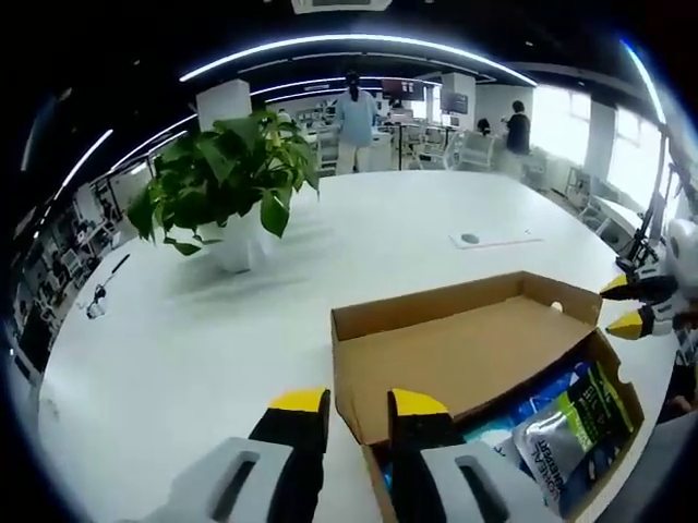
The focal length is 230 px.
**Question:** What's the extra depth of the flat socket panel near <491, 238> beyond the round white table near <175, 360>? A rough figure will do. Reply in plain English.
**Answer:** by 203 mm

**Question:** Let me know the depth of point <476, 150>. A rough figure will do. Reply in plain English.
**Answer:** The camera is 2423 mm from point <476, 150>.

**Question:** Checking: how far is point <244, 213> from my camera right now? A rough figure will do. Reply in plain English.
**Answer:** About 331 mm from the camera.

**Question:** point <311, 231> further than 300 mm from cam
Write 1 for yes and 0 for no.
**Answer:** 1

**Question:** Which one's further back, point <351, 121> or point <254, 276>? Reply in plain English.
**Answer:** I'd go with point <351, 121>.

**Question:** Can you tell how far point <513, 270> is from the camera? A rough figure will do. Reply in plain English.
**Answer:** Around 377 mm.

